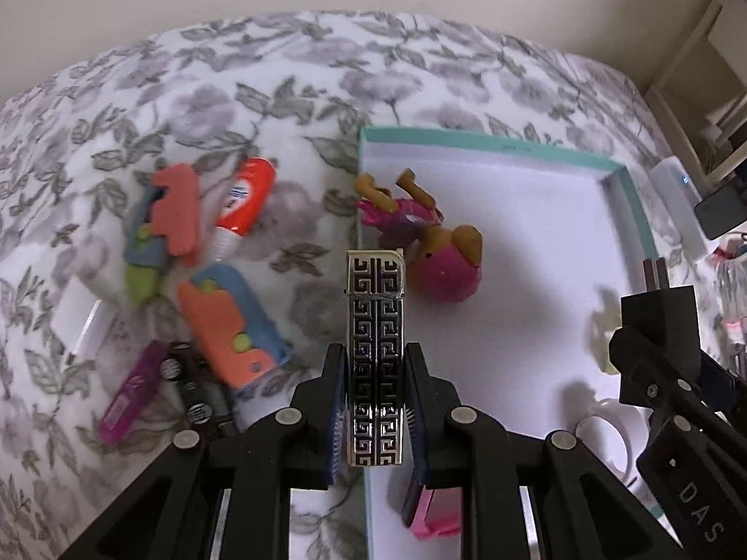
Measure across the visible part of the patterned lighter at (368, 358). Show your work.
Real span ≈ 1.8 cm
Edge pixels: (348, 358), (402, 358)
Span in pixels = 402 - 348 = 54 px
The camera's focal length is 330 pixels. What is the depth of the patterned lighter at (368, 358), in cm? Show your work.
Distance from the camera = focal length × real span / span in pixels = 330 × 1.8 / 54 = 11.0 cm
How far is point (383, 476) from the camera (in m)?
0.155
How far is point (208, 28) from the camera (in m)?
0.285
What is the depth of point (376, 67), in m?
0.264
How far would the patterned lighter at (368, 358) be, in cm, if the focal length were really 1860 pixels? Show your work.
Distance from the camera = focal length × real span / span in pixels = 1860 × 1.8 / 54 = 62.0 cm
